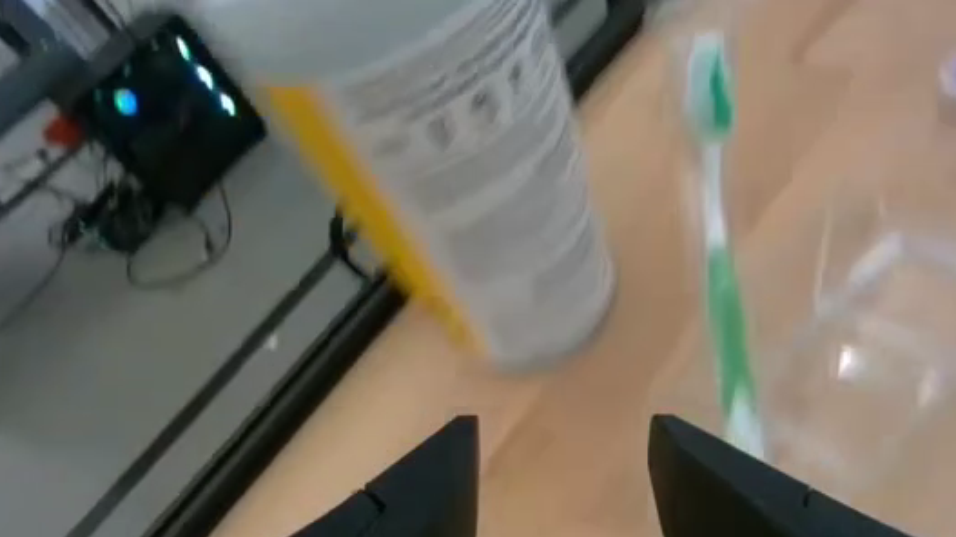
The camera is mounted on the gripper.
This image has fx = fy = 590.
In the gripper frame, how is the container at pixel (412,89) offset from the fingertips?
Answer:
left: 3.8 centimeters, up: 6.4 centimeters, forward: 8.9 centimeters
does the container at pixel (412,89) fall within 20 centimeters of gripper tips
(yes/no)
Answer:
yes
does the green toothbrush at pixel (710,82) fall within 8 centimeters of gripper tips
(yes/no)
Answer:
no
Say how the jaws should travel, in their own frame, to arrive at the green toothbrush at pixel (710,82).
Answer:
right: 4.9 centimeters, up: 6.6 centimeters, forward: 8.8 centimeters
